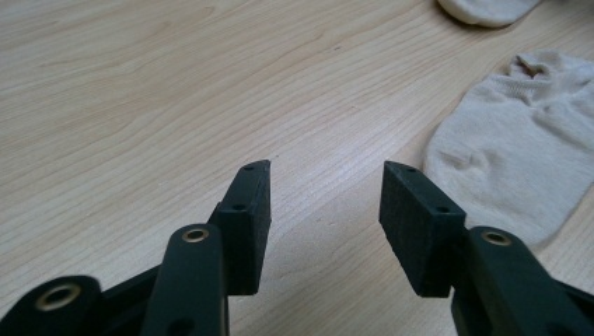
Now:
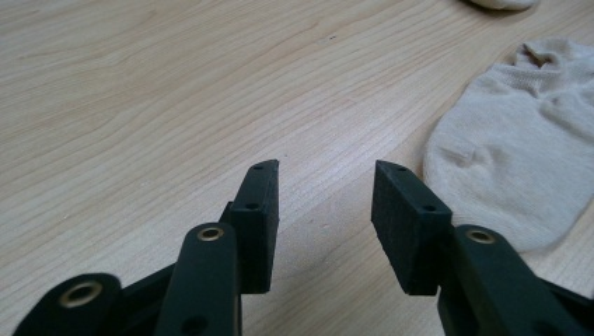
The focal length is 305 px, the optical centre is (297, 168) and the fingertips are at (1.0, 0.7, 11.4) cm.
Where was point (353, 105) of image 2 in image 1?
[357, 111]
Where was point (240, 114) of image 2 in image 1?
[251, 119]
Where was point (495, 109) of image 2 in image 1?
[490, 116]
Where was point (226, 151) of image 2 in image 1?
[238, 154]
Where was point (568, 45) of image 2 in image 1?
[558, 57]
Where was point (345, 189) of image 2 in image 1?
[350, 190]
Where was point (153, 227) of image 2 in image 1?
[171, 224]
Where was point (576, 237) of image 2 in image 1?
[567, 234]
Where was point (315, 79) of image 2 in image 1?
[322, 87]
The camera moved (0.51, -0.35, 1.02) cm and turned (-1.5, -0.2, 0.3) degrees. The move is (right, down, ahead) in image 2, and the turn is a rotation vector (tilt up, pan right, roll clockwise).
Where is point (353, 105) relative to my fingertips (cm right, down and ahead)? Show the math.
Same point in image 1: (357, 111)
Lens distortion: small
With the camera's turn undone = (357, 111) rotated by (1.5, 0.2, -0.3) degrees = (358, 102)
Shift in x = 358 - 353 = 5 px, too small to triangulate
Estimated depth ≈ 18.6 cm
Right of the camera = (x - centre x) · depth / focal length = (353 - 297) · 18.6 / 305 = 3.4 cm
Down from the camera = (y - centre y) · depth / focal length = (105 - 168) · 18.6 / 305 = -3.8 cm
Offset = (right, down, depth) - fingertips = (3.4, -3.8, 18.6) - (1.0, 0.7, 11.4) = (2.4, -4.5, 7.2) cm
If I closed now, would that point be between the fingertips? no
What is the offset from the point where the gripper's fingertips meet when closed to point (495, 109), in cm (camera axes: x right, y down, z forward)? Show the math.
Same point in image 1: (490, 116)
Lens distortion: small
With the camera's turn undone = (490, 116) rotated by (1.5, 0.2, -0.3) degrees = (492, 107)
Shift in x = 492 - 495 = -3 px, too small to triangulate
Estimated depth ≈ 18.2 cm
Right of the camera = (x - centre x) · depth / focal length = (495 - 297) · 18.2 / 305 = 11.8 cm
Down from the camera = (y - centre y) · depth / focal length = (109 - 168) · 18.2 / 305 = -3.5 cm
Offset = (right, down, depth) - fingertips = (11.8, -3.5, 18.2) - (1.0, 0.7, 11.4) = (10.8, -4.2, 6.8) cm
If I closed now, would that point be between the fingertips? no
